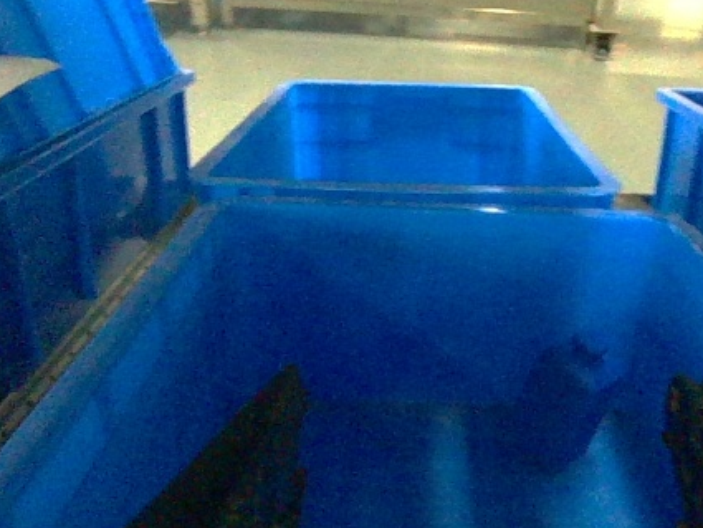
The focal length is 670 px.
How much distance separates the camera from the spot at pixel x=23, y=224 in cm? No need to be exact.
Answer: Approximately 53 centimeters.
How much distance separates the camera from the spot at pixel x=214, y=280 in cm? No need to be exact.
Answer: Approximately 43 centimeters.
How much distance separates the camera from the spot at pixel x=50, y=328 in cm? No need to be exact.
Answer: Approximately 57 centimeters.
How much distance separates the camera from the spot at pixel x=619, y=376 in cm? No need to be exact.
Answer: Approximately 41 centimeters.
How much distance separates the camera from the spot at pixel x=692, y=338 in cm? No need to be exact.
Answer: Approximately 38 centimeters.
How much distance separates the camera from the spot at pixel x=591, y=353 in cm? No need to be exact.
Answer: Approximately 41 centimeters.
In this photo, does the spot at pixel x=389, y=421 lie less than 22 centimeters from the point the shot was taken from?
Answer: No.
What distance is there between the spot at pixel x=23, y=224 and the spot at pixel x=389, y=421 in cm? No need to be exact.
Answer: Approximately 31 centimeters.
